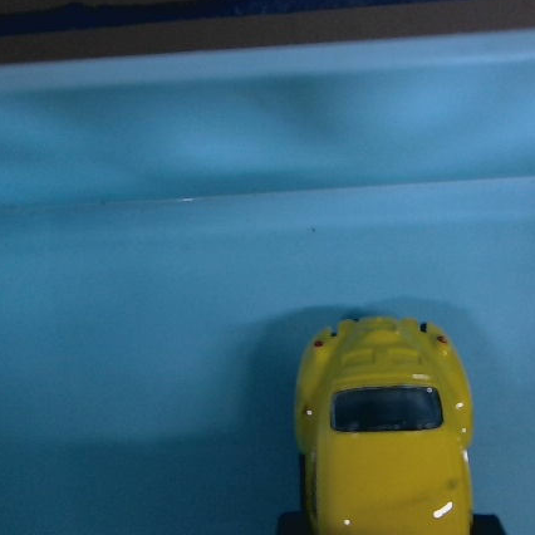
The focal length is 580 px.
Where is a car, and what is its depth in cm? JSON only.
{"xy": [383, 441], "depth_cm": 12.6}
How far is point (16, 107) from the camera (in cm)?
9.8
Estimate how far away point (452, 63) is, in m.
0.088
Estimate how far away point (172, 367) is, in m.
0.185
